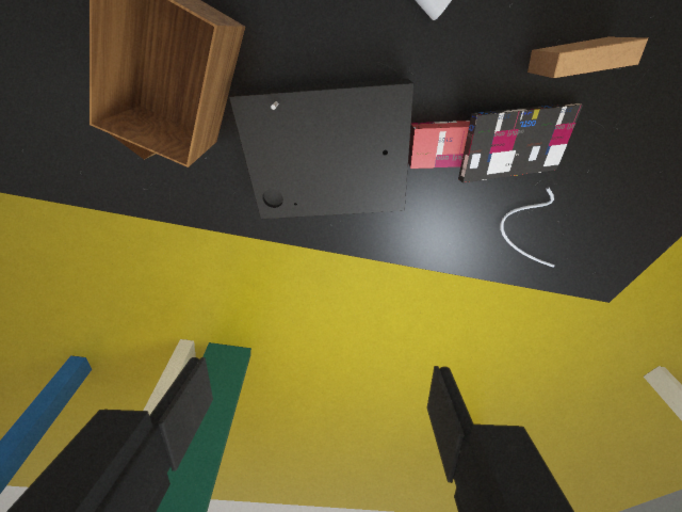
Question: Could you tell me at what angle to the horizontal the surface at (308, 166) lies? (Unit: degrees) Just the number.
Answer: 0

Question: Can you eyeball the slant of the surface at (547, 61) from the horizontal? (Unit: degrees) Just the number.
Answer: 90

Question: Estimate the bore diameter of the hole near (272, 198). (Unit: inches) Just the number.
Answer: 1.1

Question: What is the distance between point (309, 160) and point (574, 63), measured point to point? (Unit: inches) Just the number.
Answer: 11.9

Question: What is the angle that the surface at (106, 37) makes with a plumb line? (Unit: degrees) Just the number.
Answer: 0

